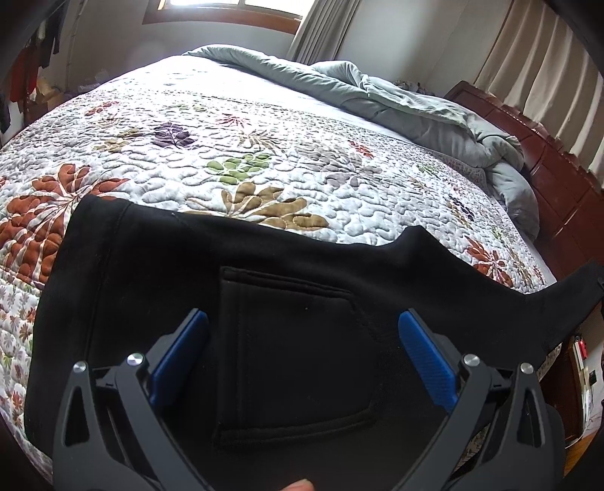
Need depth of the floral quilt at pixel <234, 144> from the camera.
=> 30 cm.
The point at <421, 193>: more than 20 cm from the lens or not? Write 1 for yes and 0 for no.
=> 1
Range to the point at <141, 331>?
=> 9 cm.
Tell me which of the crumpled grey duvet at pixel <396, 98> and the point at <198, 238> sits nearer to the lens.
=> The point at <198, 238>.
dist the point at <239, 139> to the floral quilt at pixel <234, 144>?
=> 2 cm.
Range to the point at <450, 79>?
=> 136 cm.
